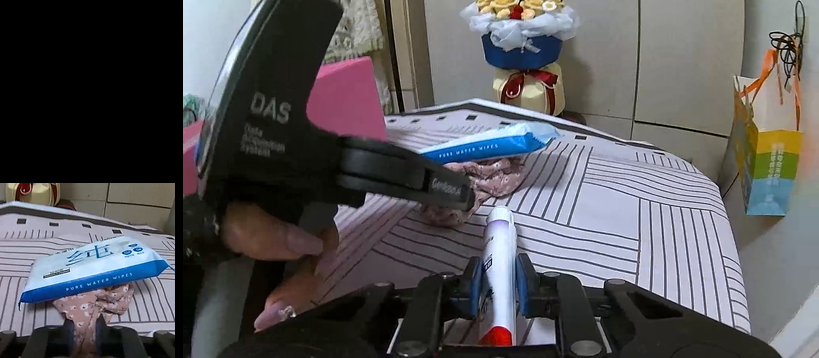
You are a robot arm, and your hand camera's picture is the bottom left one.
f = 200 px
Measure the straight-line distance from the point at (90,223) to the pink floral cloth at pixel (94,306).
I'd say 0.229 m.
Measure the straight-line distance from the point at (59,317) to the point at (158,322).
I'd say 0.093 m.
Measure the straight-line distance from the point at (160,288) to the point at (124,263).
I'd say 0.087 m.
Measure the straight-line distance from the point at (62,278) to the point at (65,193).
I'd say 0.754 m.
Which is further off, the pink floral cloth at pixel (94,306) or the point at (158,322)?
The point at (158,322) is further away.
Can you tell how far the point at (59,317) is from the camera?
About 0.170 m.
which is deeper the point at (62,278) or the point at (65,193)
My answer is the point at (65,193).
